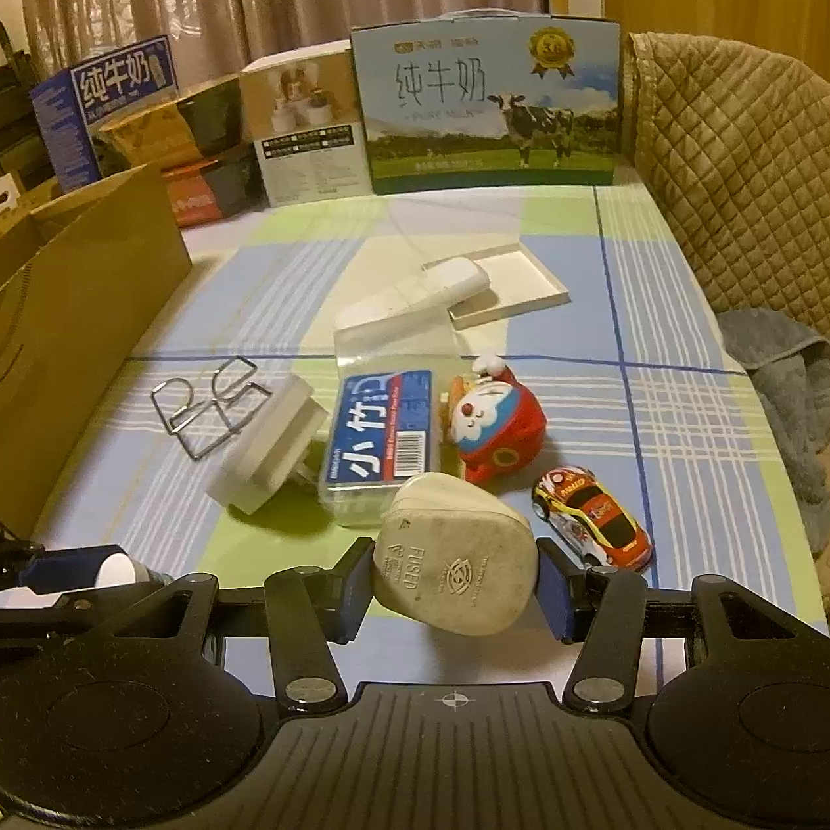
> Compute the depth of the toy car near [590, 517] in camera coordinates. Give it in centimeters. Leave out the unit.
20.4
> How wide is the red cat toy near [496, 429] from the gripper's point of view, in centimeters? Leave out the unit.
4.4
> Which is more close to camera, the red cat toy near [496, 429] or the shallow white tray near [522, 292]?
red cat toy
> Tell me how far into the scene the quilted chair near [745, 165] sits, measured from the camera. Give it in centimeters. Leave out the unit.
50.2
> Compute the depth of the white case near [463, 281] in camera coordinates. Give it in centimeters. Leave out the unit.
32.8
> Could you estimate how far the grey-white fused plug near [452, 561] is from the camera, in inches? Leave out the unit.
5.0
